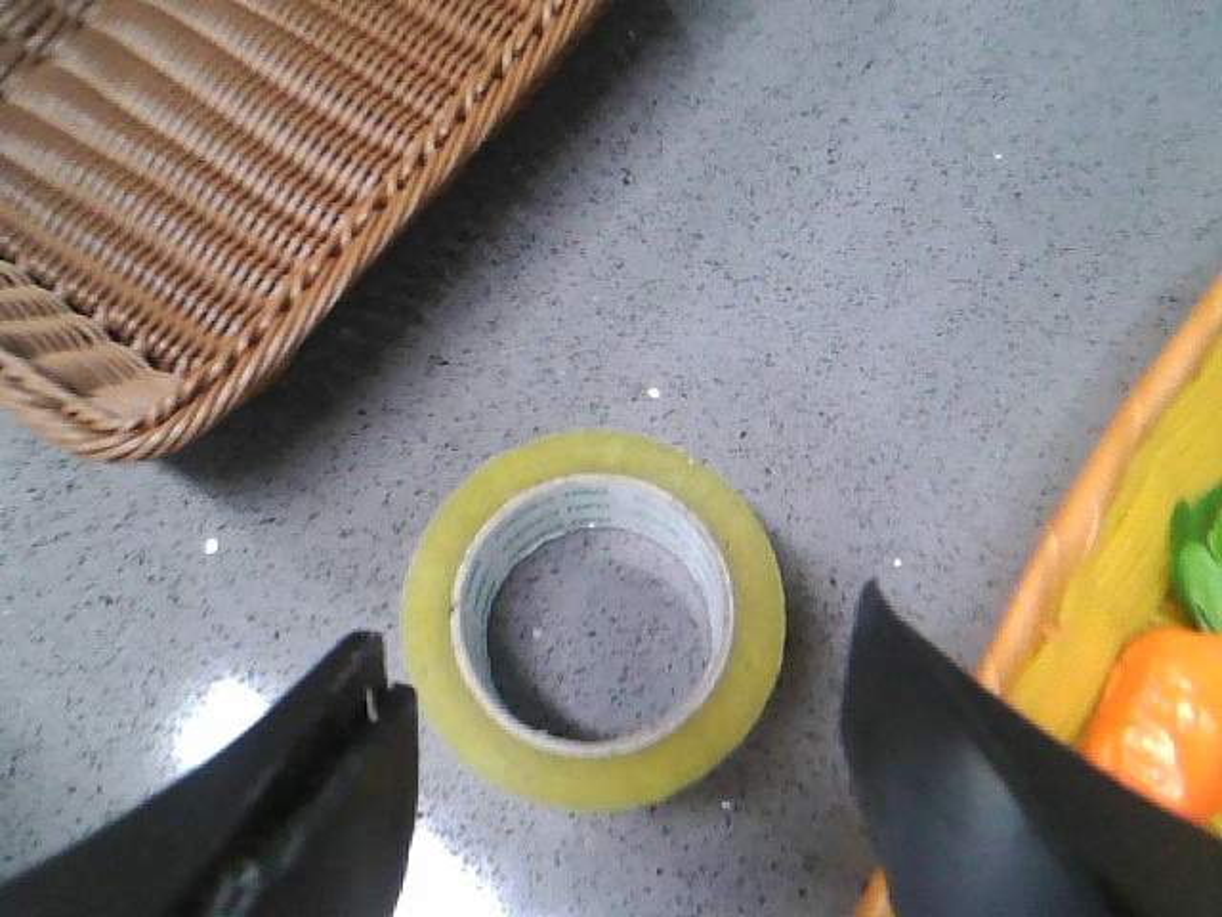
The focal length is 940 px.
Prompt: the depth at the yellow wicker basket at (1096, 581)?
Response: The depth is 276 millimeters.

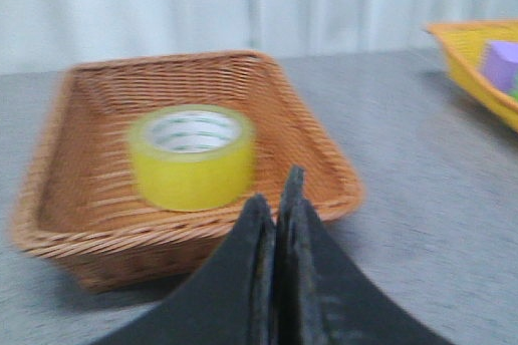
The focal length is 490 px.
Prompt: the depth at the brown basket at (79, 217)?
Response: The depth is 406 millimeters.

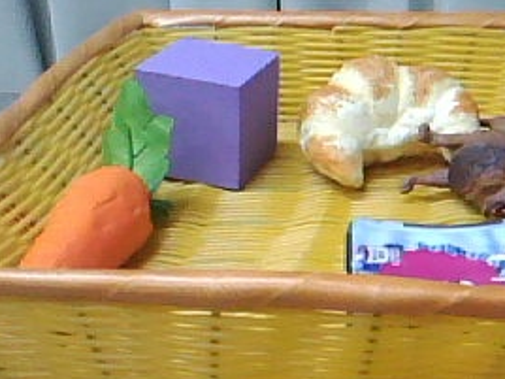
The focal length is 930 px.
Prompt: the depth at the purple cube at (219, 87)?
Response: The depth is 470 millimeters.

